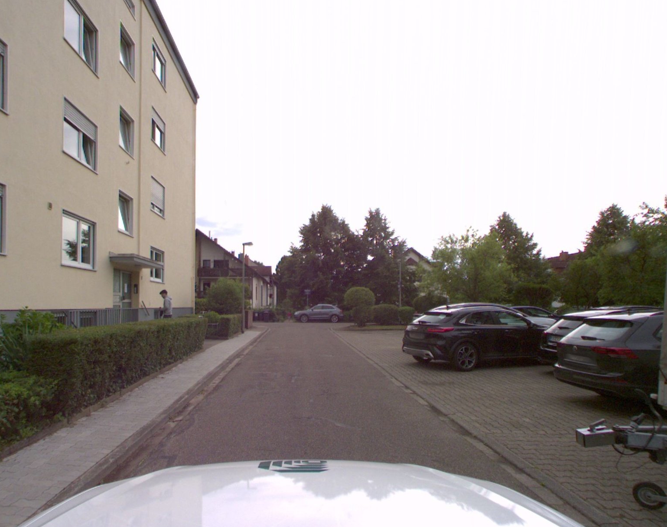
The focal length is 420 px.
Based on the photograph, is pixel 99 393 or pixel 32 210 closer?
pixel 99 393

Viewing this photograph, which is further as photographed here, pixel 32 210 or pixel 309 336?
pixel 309 336

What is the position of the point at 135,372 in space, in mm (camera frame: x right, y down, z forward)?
(-3360, 1798, 6626)

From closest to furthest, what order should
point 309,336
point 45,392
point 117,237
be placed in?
1. point 45,392
2. point 117,237
3. point 309,336

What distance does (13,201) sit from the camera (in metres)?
7.99

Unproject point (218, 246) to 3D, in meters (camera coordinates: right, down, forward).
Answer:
(-14.63, -2.04, 51.66)

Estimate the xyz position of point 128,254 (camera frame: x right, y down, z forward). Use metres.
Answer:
(-6.29, -0.27, 12.24)

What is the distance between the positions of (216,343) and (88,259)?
17.3ft

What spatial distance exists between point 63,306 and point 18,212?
2.53 m

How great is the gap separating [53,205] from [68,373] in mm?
6418

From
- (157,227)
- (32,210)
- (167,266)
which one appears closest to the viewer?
(32,210)

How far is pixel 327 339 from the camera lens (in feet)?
59.6

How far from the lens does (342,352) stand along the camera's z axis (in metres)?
13.1

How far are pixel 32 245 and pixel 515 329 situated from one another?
11.2 metres

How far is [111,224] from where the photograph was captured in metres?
12.5

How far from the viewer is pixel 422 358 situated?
447 inches

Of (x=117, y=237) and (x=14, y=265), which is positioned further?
(x=117, y=237)

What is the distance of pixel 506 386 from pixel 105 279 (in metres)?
10.9

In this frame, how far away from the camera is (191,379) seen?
7.70m

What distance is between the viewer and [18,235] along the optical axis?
809 cm

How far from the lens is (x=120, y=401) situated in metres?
5.92

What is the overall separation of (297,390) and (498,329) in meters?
5.61

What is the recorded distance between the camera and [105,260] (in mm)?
11975
